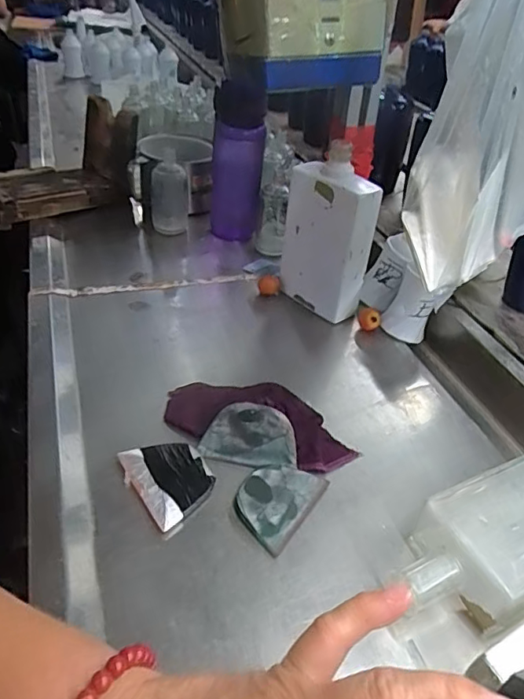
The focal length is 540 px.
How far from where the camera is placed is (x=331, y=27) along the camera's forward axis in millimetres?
508

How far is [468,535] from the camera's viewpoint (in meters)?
0.388

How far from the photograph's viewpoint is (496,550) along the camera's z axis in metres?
0.381

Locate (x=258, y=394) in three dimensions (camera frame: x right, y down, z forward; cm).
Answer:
(-0.4, 4.3, 52.5)

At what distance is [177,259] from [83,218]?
17.4 centimetres

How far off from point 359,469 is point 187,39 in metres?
2.028

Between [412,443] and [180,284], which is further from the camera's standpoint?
[180,284]

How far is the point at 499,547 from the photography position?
38.3 cm

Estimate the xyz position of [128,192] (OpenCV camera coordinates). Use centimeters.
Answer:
(-21.6, -25.5, 86.6)

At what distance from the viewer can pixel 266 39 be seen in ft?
1.646

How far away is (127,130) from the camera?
0.824 meters

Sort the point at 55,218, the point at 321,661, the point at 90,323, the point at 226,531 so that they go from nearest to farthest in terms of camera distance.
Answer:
the point at 321,661 → the point at 226,531 → the point at 90,323 → the point at 55,218

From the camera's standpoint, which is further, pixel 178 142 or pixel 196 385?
pixel 178 142

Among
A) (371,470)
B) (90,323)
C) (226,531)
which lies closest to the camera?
(226,531)

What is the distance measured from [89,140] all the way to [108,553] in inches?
28.31

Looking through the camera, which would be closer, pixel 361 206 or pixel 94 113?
pixel 361 206

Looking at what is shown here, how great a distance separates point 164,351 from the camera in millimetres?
605

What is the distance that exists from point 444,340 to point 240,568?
41.6 centimetres

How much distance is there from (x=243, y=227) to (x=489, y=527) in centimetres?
57.7

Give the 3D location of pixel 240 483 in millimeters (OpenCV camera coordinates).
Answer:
(-17, 112, 457)

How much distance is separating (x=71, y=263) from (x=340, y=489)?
0.507 meters

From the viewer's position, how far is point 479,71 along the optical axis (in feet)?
1.273

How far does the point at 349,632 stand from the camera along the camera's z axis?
0.727 feet
